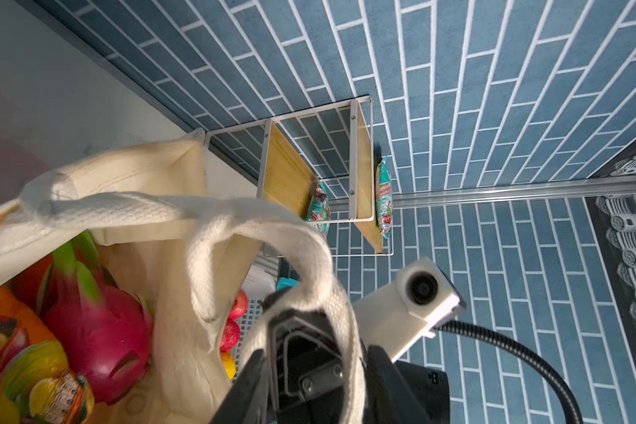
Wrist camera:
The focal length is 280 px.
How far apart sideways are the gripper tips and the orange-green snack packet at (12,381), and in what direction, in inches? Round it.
Roughly 9 inches left for the orange-green snack packet at (12,381).
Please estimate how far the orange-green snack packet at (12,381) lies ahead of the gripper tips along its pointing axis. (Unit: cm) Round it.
7 centimetres.
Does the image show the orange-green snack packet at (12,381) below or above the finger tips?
The orange-green snack packet at (12,381) appears below the finger tips in the image.
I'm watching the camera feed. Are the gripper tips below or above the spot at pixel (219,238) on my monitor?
In the image, the gripper tips are below the spot at pixel (219,238).
